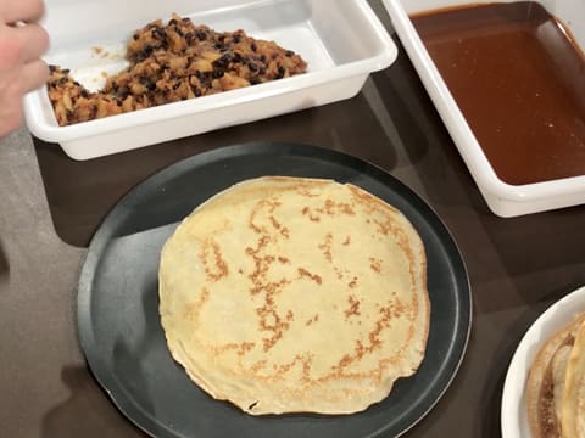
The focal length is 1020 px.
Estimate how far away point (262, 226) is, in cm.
81.4
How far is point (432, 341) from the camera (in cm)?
76.5
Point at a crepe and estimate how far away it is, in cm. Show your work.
Pixel: (295, 296)
Endpoints: (161, 284), (429, 308)
Size in pixels = sqrt((429 - 161)**2 + (308 - 284)**2) = 269 px
Physical size ~ 20.5 cm
Depth = focal length * physical size / size in pixels = 1020 * 20.5 / 269 = 77.7 cm
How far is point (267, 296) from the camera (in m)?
0.78
